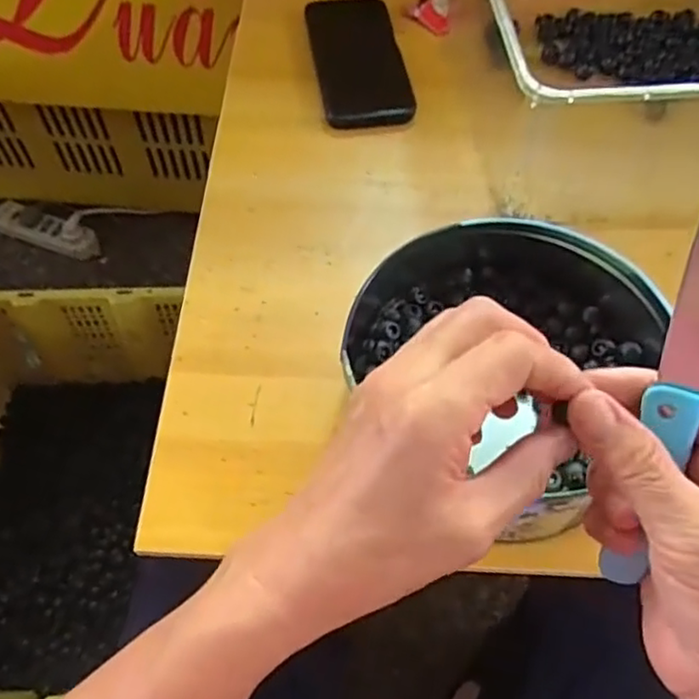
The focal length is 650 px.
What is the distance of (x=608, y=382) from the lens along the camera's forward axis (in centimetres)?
27.3

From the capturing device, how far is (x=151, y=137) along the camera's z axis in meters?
1.010

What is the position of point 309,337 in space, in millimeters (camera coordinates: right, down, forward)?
(-28, -9, 459)

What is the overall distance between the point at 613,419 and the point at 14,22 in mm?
828

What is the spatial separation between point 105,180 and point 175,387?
31.18 inches

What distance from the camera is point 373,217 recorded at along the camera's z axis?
1.693 feet

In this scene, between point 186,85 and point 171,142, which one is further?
point 171,142

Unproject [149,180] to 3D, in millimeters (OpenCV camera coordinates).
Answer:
(-330, -278, 1074)

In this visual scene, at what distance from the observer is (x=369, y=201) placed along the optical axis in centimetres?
52.4

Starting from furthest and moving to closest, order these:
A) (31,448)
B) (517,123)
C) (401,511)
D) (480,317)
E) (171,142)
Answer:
(171,142), (31,448), (517,123), (480,317), (401,511)

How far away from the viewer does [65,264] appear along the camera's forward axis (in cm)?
111.1

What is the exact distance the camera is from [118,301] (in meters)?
0.821

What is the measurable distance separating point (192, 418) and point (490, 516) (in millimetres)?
246

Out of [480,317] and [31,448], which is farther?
[31,448]

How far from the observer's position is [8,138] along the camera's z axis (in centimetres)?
105.3

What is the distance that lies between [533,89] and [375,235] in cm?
16.7

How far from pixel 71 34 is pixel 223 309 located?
0.528 meters

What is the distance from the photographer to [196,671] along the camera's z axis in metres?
0.235

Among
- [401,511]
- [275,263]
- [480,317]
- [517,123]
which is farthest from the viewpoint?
[517,123]

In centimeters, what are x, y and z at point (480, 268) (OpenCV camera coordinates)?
(9.2, -5.7, 46.3)

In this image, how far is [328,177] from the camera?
539 mm

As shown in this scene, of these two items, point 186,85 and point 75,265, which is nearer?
point 186,85

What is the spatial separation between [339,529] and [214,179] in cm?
37.1
